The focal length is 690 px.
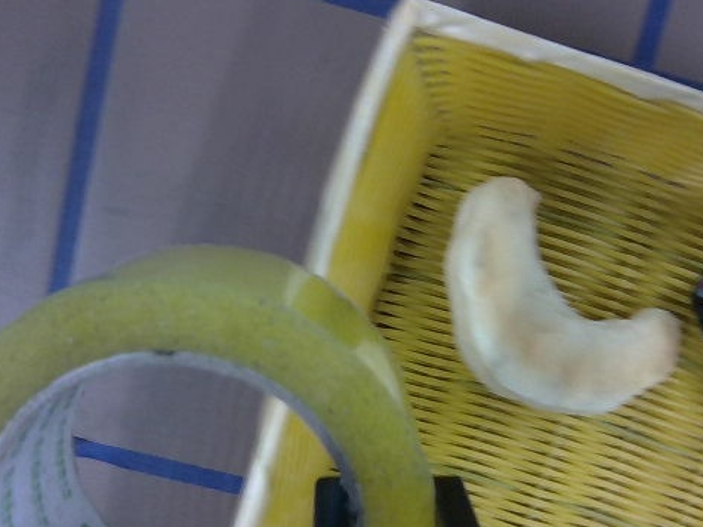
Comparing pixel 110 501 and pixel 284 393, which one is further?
pixel 110 501

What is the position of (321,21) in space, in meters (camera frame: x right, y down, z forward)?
(-0.013, -0.107, 0.304)

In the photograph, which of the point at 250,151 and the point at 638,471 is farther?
the point at 638,471

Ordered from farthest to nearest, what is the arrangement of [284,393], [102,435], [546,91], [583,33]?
[102,435] > [583,33] > [546,91] > [284,393]

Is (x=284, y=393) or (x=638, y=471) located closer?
(x=284, y=393)

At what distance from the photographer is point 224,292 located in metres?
0.130

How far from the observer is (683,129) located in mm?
270

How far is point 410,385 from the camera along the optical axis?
32.4 cm

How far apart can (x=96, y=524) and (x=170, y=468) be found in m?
0.156

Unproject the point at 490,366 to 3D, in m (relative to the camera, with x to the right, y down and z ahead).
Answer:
(0.056, 0.041, 0.277)

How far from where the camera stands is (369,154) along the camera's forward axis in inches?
10.14

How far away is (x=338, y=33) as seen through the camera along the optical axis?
1.001 feet

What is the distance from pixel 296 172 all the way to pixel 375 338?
160 millimetres

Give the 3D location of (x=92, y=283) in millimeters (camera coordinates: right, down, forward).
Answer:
(-50, 4, 131)

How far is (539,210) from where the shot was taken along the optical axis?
31.2 centimetres

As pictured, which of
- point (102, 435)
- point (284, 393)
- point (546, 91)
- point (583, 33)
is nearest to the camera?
point (284, 393)

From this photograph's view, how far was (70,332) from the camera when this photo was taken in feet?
0.426

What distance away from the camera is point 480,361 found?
281 mm

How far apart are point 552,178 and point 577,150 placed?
0.016m

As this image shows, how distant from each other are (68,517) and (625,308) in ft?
0.825

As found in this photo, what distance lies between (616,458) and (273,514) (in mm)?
171

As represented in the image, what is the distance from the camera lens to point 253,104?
30.9 centimetres
